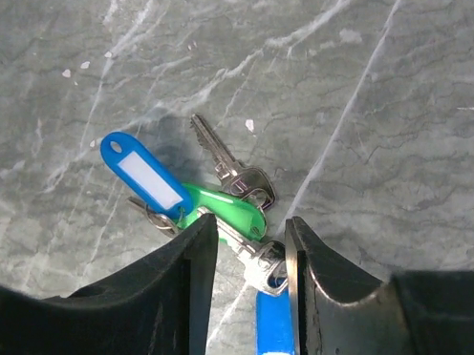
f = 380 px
For this image, determine the depth of the green tag. Tell me briefly.
Answer:
In camera coordinates, the green tag has a depth of 16.7 centimetres.
Along the viewing direction, how far away is the blue clip seen at (x=125, y=154)? Tell me briefly.
Answer:
The estimated depth of the blue clip seen at (x=125, y=154) from the camera is 15.7 centimetres.
The blue clip seen at (x=125, y=154) length? Tell me briefly.
Answer:
Along its longest axis, the blue clip seen at (x=125, y=154) measures 4.5 centimetres.
